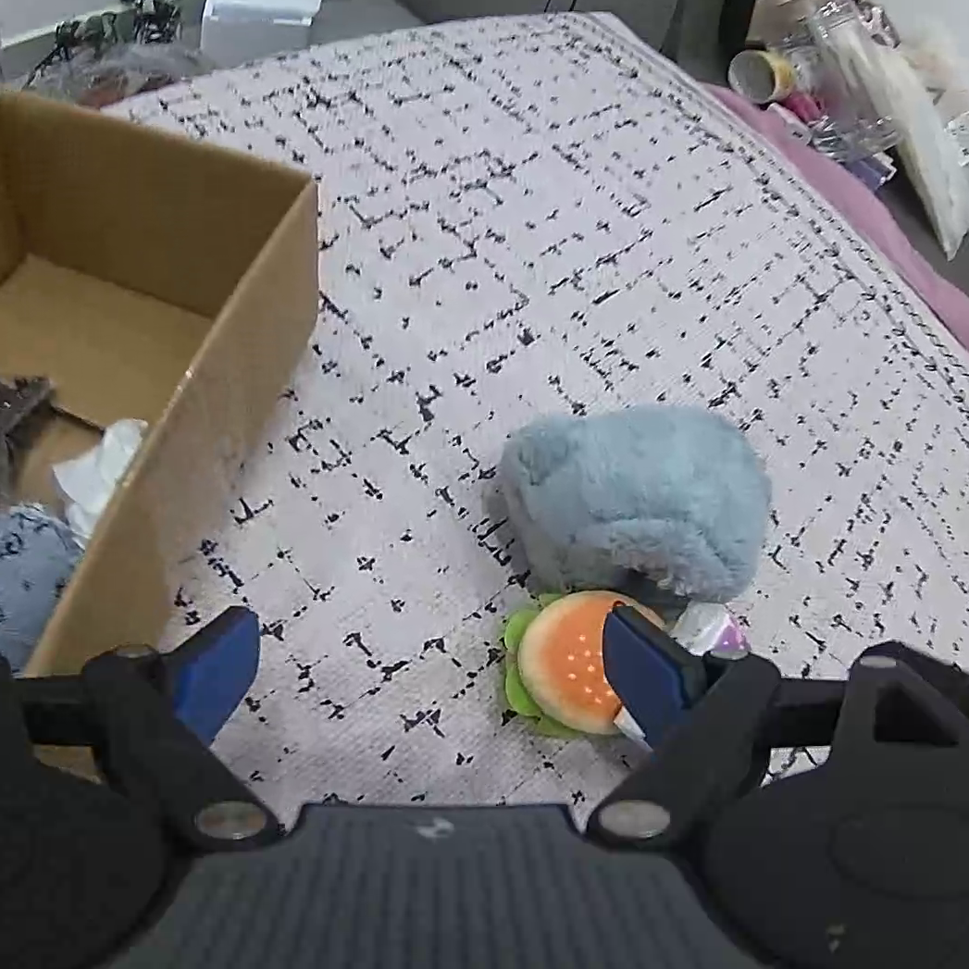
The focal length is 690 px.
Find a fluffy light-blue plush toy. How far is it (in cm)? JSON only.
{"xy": [653, 490], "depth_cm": 20.6}
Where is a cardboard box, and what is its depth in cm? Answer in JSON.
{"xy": [129, 264], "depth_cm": 26.3}
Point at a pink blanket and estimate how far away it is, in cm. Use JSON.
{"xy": [838, 184], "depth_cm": 51.7}
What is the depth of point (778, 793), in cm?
5.9
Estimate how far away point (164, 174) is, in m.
0.219
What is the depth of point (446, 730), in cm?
21.9
